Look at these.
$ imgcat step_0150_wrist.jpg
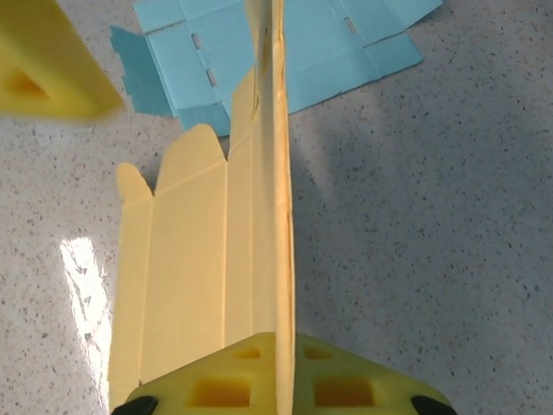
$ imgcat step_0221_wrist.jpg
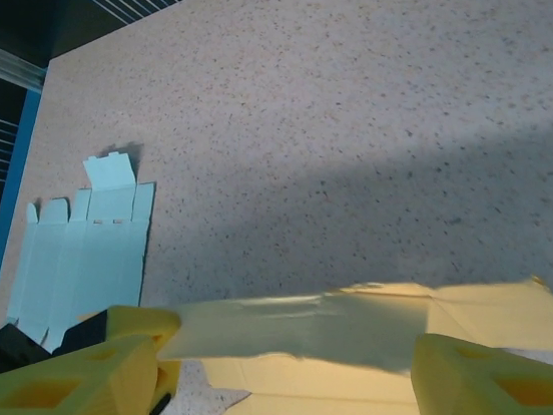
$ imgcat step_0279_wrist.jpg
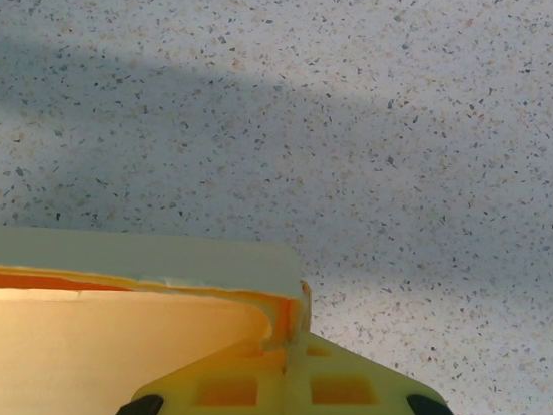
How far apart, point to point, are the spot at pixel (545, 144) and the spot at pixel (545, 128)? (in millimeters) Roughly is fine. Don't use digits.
Ten millimetres
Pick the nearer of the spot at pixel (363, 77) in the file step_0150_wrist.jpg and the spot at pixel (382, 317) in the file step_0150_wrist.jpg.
The spot at pixel (382, 317) in the file step_0150_wrist.jpg
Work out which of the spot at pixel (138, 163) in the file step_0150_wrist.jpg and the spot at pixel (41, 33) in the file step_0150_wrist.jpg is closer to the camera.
The spot at pixel (41, 33) in the file step_0150_wrist.jpg
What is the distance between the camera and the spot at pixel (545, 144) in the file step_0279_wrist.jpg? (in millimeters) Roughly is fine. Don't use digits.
Two hundred twenty-two millimetres
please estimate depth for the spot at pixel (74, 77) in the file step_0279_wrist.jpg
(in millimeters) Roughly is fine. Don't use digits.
Two hundred two millimetres
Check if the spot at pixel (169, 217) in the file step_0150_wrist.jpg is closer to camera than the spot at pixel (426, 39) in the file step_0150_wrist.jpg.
Yes
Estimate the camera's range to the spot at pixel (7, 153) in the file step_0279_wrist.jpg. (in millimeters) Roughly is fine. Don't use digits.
One hundred ninety-four millimetres
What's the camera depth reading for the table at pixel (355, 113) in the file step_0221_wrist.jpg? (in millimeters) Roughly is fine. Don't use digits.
Three hundred twenty-four millimetres
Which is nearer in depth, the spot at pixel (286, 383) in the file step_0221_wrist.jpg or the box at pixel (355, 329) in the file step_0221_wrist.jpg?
The box at pixel (355, 329) in the file step_0221_wrist.jpg
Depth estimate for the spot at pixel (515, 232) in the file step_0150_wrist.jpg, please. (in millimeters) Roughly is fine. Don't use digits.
Three hundred twenty millimetres
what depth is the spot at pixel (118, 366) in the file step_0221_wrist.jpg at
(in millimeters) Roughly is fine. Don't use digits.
Seventy-four millimetres
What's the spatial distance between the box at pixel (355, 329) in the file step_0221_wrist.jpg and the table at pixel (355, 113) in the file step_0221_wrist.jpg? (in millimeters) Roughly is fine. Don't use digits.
Two hundred eleven millimetres
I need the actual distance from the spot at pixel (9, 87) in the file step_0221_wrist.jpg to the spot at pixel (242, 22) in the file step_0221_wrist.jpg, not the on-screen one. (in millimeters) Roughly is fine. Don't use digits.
Five hundred seventy-eight millimetres
